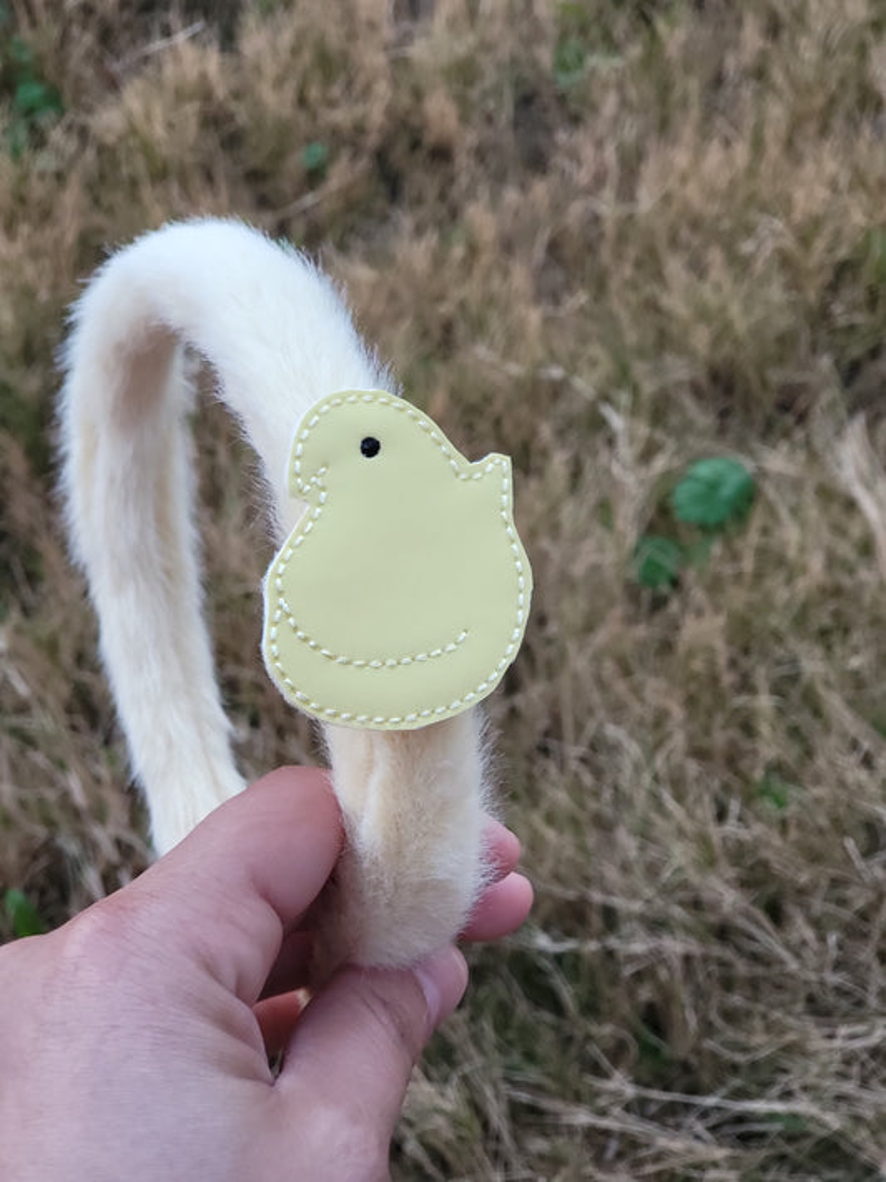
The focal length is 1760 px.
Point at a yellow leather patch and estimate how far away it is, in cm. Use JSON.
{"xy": [393, 571], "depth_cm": 30.8}
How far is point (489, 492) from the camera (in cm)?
31.5
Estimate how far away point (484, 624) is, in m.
0.314
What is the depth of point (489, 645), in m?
0.313
